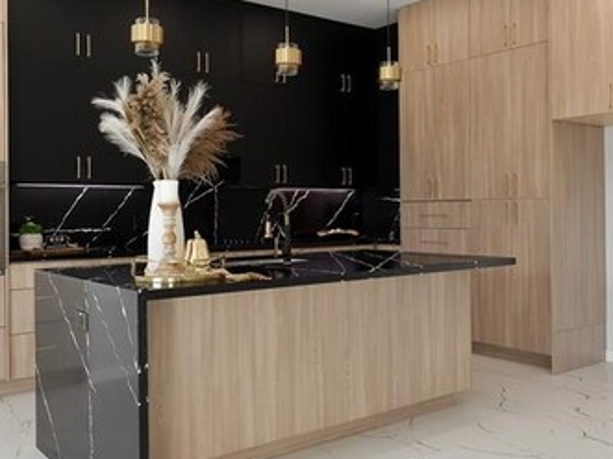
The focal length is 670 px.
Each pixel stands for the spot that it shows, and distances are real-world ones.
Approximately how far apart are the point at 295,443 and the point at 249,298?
81 cm

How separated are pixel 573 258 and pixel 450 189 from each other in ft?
3.44

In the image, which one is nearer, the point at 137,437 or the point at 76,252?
the point at 137,437

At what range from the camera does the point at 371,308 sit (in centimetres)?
324

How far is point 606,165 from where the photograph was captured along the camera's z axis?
5.03 m

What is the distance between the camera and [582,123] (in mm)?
4771

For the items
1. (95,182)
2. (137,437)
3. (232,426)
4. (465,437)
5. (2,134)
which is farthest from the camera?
(95,182)

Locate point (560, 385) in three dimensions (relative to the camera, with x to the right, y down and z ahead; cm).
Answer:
(160, 99, 433)

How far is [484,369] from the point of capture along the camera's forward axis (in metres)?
4.77

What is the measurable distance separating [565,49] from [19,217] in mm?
3931

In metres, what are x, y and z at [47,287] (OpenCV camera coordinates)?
(-1.12, 0.25, 2.86)

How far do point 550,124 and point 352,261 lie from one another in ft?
7.00

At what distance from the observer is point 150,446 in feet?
8.37

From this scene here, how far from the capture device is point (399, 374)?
3385 millimetres

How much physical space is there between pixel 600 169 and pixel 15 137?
164 inches

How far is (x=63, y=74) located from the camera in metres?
4.59

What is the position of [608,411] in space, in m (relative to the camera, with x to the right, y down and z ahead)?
(1.65, 1.00, 3.75)

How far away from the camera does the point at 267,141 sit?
569 centimetres

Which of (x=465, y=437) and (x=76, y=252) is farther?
(x=76, y=252)

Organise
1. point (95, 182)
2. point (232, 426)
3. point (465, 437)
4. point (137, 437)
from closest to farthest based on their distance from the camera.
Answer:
point (137, 437) < point (232, 426) < point (465, 437) < point (95, 182)

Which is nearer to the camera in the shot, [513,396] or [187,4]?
[513,396]

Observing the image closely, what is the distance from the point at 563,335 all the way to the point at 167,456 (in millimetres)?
3128

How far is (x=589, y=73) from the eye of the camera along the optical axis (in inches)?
171
